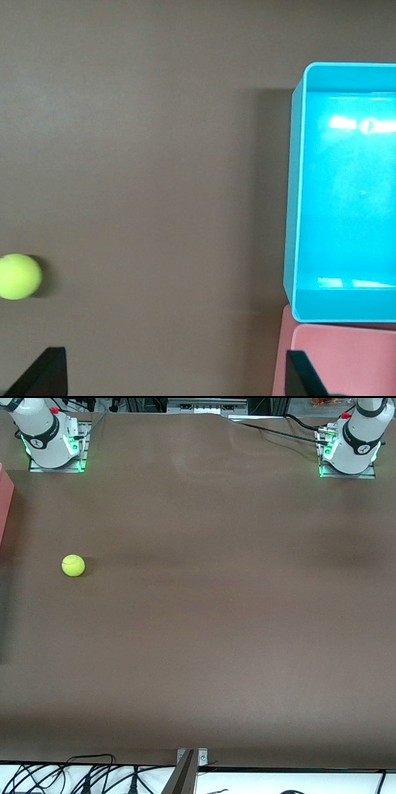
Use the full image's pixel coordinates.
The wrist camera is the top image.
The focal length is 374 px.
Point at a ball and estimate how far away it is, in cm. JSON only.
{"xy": [15, 275], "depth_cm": 47.8}
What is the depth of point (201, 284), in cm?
54.1
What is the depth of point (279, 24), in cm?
49.2
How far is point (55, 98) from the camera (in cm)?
49.4
